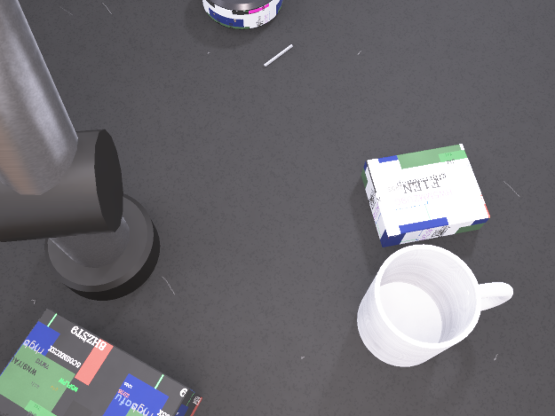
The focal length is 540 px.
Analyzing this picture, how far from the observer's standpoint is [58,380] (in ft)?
1.159

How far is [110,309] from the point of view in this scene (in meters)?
0.445

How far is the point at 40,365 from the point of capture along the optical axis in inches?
14.05

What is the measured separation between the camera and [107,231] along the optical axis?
0.346 m

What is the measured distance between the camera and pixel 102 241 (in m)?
0.390

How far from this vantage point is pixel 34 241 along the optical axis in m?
0.468

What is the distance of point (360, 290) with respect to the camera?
17.78 inches

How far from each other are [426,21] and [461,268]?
0.308 m

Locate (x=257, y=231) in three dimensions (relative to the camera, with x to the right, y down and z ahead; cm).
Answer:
(-1.7, 2.1, 47.2)

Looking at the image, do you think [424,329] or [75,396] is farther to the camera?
[424,329]

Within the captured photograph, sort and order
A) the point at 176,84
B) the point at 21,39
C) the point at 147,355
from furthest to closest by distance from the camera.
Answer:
the point at 176,84 > the point at 147,355 > the point at 21,39

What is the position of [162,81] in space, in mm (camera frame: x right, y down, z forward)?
(-113, -125, 537)

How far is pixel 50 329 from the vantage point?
0.366 meters

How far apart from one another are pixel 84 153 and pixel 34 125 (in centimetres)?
4.1

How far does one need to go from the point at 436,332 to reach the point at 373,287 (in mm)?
99

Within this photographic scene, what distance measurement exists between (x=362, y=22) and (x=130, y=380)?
0.415 meters

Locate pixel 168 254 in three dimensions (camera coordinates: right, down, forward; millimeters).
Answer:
(-93, 39, 464)

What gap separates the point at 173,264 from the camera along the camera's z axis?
0.460 metres

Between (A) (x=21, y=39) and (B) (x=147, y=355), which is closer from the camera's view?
(A) (x=21, y=39)

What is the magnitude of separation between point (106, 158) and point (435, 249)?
0.227m

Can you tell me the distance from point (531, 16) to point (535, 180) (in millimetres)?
195

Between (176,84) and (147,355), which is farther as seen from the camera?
(176,84)

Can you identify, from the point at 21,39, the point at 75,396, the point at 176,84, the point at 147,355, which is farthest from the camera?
the point at 176,84
